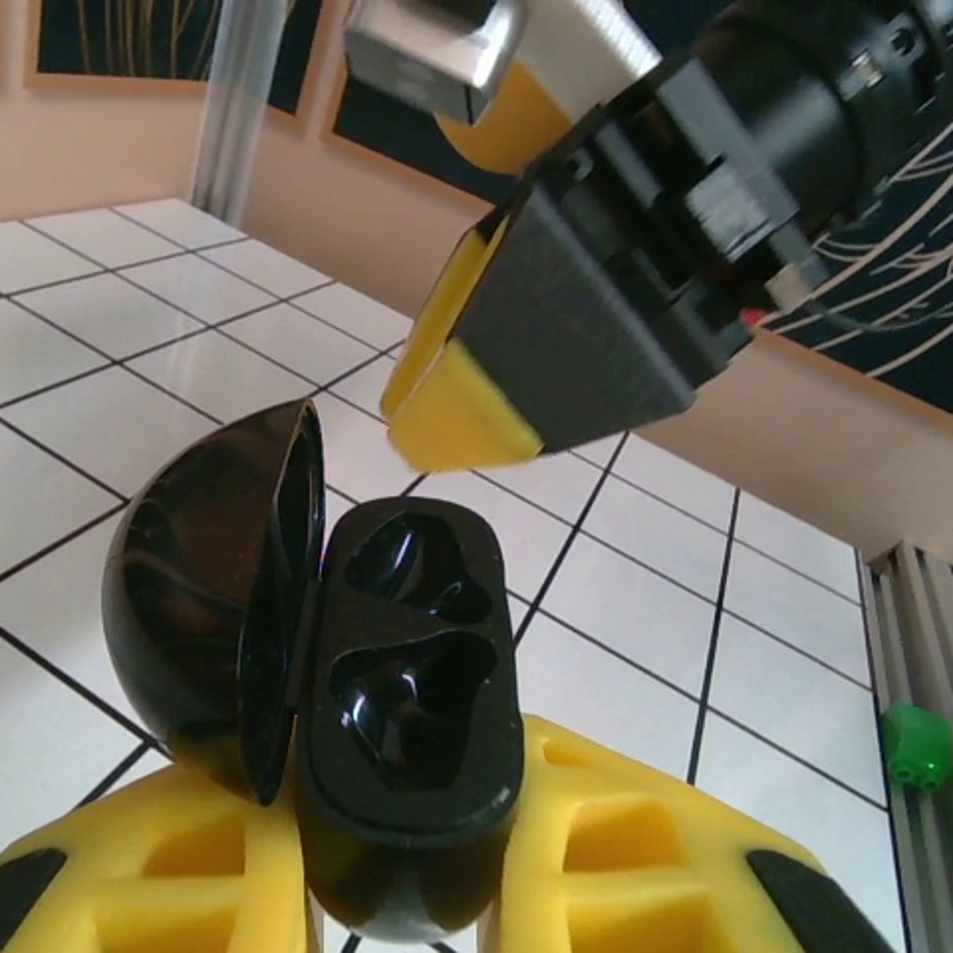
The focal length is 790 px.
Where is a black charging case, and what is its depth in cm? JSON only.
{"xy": [374, 644], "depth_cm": 7.5}
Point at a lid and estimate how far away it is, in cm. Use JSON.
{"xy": [211, 566], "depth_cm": 6.5}
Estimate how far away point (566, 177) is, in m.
0.17
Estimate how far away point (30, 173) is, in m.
0.62
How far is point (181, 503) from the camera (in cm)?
7.1
